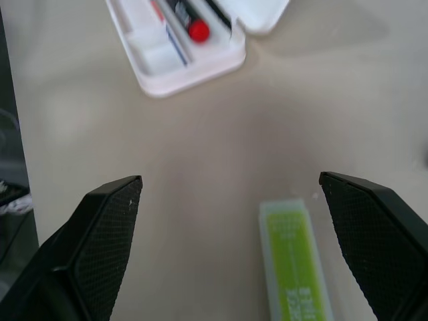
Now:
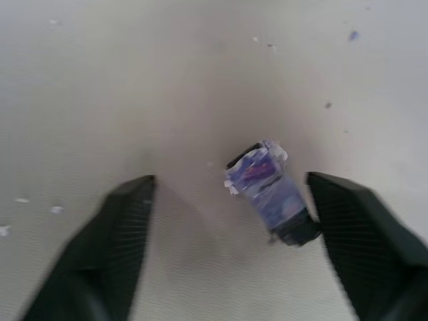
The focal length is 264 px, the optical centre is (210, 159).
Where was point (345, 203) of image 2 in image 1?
on the gripper
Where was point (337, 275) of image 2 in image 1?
on the gripper
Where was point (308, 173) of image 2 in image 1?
on the gripper
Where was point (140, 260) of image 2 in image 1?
on the gripper
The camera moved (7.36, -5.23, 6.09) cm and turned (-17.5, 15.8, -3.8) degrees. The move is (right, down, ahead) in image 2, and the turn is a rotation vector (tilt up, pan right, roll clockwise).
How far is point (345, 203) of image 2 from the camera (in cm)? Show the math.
Match in image 1: it moves with the camera, so can't triangulate
Estimated depth ≈ 7.6 cm
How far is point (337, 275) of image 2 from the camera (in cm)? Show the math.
Match in image 1: it moves with the camera, so can't triangulate
Estimated depth ≈ 7.9 cm
